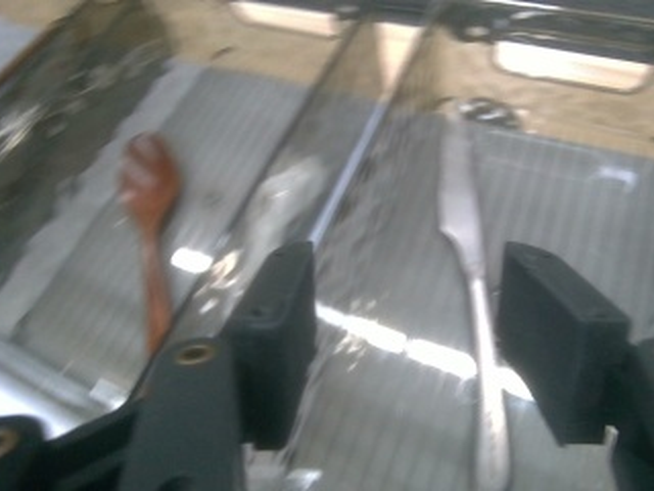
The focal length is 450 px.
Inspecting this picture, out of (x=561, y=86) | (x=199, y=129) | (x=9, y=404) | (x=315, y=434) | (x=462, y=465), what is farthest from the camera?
(x=199, y=129)

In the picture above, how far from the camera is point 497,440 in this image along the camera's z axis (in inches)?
8.09

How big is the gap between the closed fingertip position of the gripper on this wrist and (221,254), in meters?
0.108

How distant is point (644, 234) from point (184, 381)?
261 mm

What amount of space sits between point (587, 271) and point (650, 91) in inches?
4.09

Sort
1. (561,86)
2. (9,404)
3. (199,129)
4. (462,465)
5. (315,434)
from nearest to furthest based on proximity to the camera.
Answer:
(462,465) < (315,434) < (561,86) < (9,404) < (199,129)

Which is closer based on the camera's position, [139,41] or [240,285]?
[240,285]

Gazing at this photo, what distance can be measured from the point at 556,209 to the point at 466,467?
15.1 centimetres

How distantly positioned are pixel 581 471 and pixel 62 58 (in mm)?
378

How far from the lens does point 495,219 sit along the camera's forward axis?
25.5 cm

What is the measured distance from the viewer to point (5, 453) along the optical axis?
5.7 centimetres

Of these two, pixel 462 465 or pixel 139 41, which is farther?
pixel 139 41

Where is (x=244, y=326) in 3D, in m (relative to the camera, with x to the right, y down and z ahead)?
(-0.013, 0.013, 0.072)

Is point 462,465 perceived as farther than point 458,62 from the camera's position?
No

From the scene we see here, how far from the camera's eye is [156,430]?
0.056 metres

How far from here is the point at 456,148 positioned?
28.0 cm

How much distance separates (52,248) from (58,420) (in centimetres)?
11.1

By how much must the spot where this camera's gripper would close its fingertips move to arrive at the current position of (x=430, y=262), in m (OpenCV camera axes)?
(0.041, 0.003, 0.141)

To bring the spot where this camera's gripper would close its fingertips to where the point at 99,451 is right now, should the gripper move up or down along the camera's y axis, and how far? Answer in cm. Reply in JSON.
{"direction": "down", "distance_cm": 2.2}

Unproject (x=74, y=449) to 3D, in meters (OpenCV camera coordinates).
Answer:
(-0.034, 0.027, 0.063)

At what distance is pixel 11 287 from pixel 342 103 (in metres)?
0.247

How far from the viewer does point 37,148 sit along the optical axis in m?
0.305

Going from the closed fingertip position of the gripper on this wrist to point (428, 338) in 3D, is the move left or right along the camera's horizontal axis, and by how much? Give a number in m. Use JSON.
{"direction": "right", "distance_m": 0.035}

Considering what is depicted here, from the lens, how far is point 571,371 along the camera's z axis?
2.66 inches

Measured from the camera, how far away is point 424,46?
23.8cm

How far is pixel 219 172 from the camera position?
1.025ft

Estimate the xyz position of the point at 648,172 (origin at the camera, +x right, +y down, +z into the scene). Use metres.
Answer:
(0.192, -0.043, 0.247)
